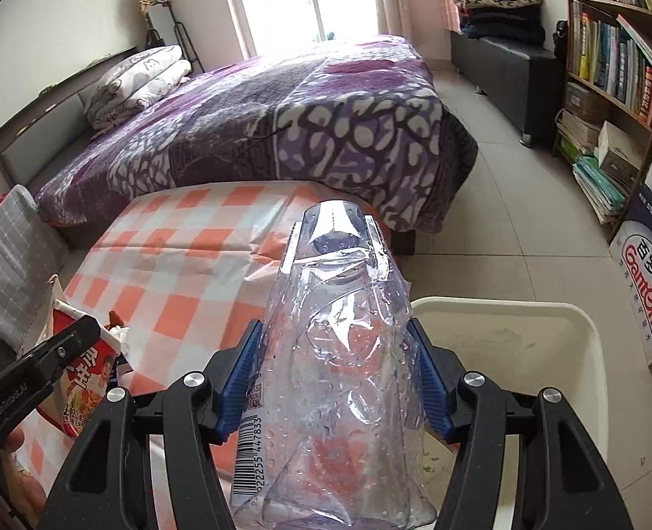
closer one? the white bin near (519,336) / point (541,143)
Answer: Weighing the white bin near (519,336) against point (541,143) for camera distance, the nearer is the white bin near (519,336).
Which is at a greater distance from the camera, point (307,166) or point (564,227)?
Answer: Of the two, point (307,166) and point (564,227), the farther is point (564,227).
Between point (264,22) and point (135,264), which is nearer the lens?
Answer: Looking at point (135,264) and point (264,22), the camera sits closer to point (135,264).
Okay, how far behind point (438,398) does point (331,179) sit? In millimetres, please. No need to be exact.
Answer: Compared with point (438,398), point (331,179) is farther from the lens by 375 mm.
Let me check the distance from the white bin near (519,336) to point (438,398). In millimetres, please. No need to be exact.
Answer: A string stretched from the white bin near (519,336) to point (438,398) would measure 254 mm.
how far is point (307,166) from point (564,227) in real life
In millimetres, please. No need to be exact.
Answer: The vector from point (564,227) to point (307,166) has a length of 703 mm.
